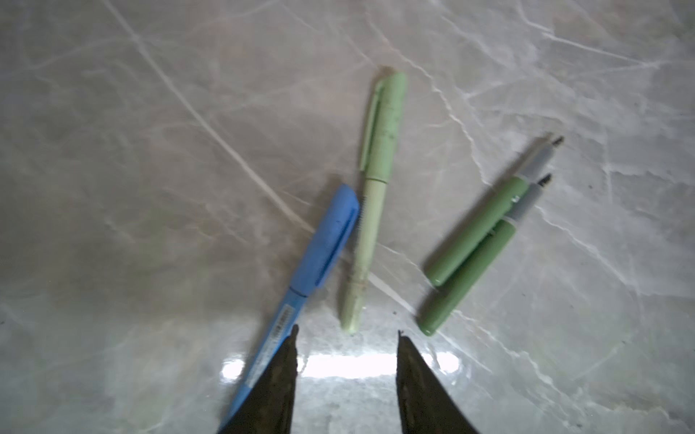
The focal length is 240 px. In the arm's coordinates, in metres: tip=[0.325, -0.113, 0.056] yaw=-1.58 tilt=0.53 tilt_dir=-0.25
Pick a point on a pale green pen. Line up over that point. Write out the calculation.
Pale green pen: pixel (380, 143)
Where the gripper would land: (332, 313)
Gap right in the picture ≈ 0.025 m
Gap up in the picture ≈ 0.089 m
Picture right, in the arm's axes = (cos(yaw), sin(yaw)) = (cos(-1.58), sin(-1.58)) = (-0.009, -1.000)
Picture up, in the arm's axes = (-sin(yaw), cos(yaw)) = (1.000, -0.009)
Move = gap right * picture right + gap up * picture up = 0.025 * (-0.009, -1.000) + 0.089 * (1.000, -0.009) = (0.089, -0.026) m
New position = tip + move = (0.325, -0.113) + (0.089, -0.026) = (0.414, -0.139) m
Length of the move = sqrt(0.089^2 + (-0.026)^2) = 0.093 m
Lined up before moving (within 0.02 m)? 0.093 >= 0.02, so no
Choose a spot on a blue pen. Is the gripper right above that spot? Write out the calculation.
Blue pen: pixel (329, 240)
Where the gripper would land: (332, 313)
Gap right in the picture ≈ -0.002 m
Gap up in the picture ≈ 0.039 m
Picture right, in the arm's axes = (cos(yaw), sin(yaw)) = (cos(-1.58), sin(-1.58)) = (-0.009, -1.000)
Picture up, in the arm's axes = (-sin(yaw), cos(yaw)) = (1.000, -0.009)
Move = gap right * picture right + gap up * picture up = -0.002 * (-0.009, -1.000) + 0.039 * (1.000, -0.009) = (0.039, 0.002) m
New position = tip + move = (0.325, -0.113) + (0.039, 0.002) = (0.364, -0.111) m
Length of the move = sqrt(0.039^2 + 0.002^2) = 0.039 m
Lined up (within 0.02 m)? 0.039 >= 0.02, so no
